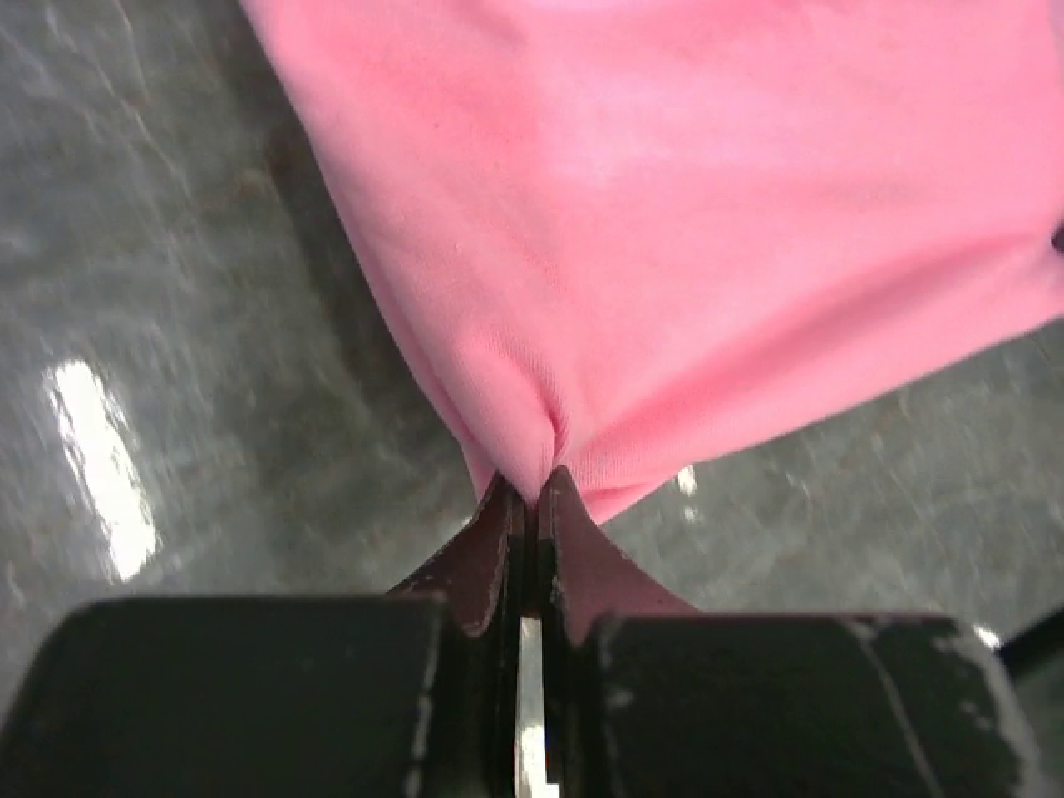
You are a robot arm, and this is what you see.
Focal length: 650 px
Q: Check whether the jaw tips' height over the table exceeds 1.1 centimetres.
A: Yes
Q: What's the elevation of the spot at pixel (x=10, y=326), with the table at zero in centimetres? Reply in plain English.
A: It's 0.0 centimetres up.
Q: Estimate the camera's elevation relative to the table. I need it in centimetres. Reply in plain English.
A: The camera is at 16.0 centimetres.
